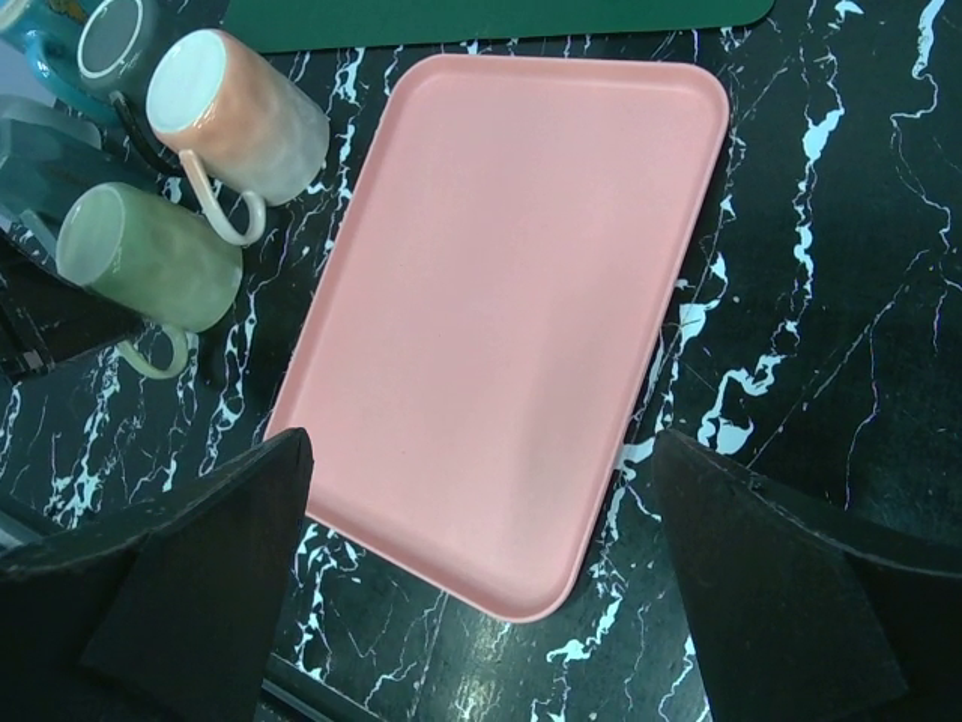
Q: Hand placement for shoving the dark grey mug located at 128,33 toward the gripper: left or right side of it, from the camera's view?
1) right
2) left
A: 2)
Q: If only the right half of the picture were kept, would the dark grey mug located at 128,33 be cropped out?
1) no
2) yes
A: 2)
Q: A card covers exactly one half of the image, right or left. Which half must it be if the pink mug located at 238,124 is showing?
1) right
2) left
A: 1)
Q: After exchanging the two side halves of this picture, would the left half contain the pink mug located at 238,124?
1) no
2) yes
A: 1)
